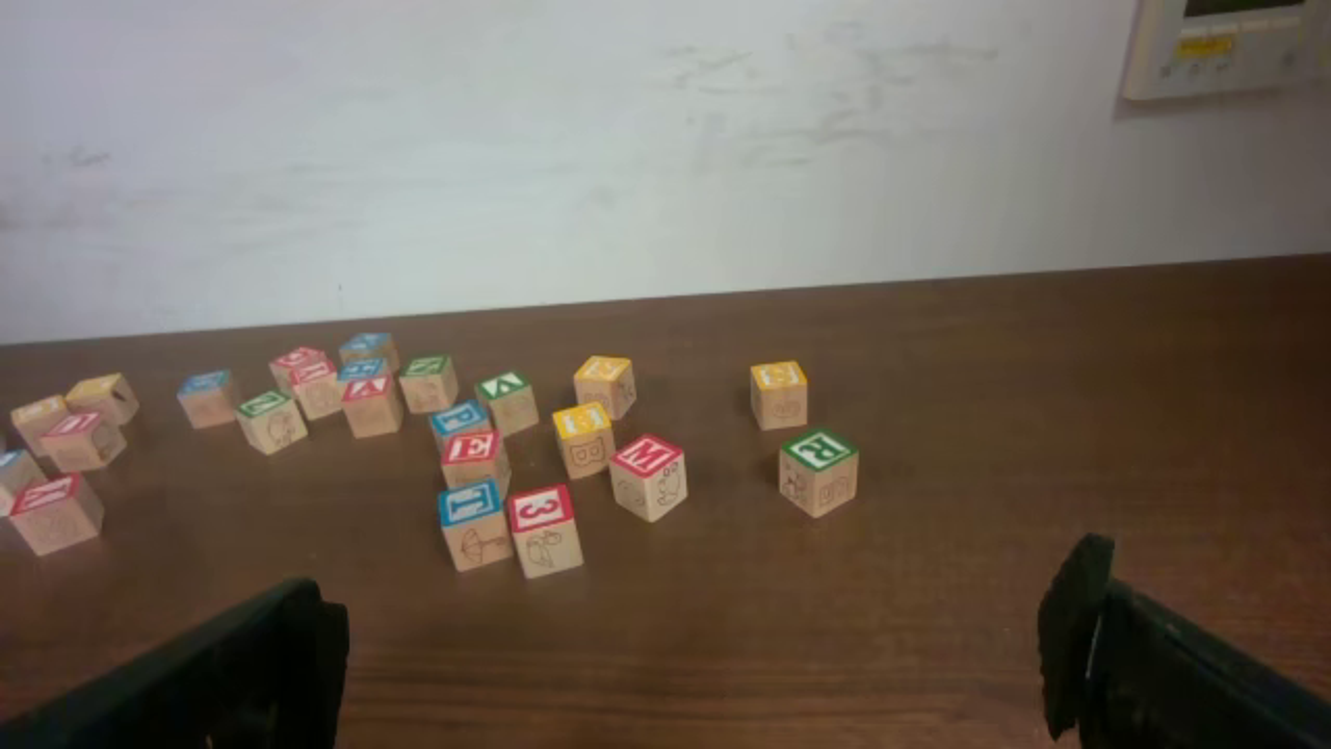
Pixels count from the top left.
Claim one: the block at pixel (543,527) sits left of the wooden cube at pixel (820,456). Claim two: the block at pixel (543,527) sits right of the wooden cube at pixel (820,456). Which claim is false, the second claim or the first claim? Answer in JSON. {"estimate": "the second claim"}
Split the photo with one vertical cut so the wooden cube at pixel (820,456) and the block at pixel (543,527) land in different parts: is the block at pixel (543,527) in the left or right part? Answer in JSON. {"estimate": "left"}
